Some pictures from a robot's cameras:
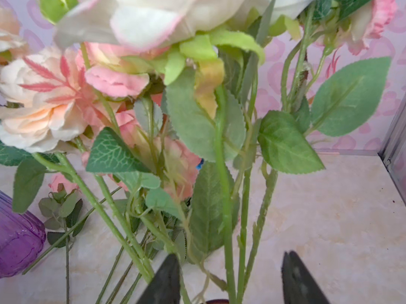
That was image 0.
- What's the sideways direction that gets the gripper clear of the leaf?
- left
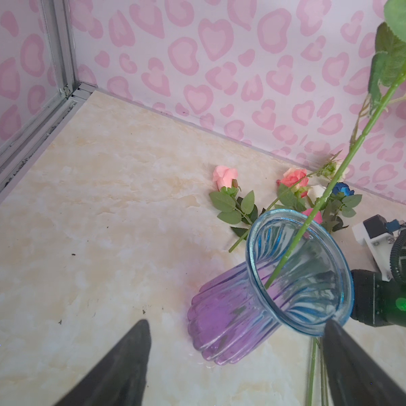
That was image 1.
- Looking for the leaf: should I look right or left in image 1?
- right
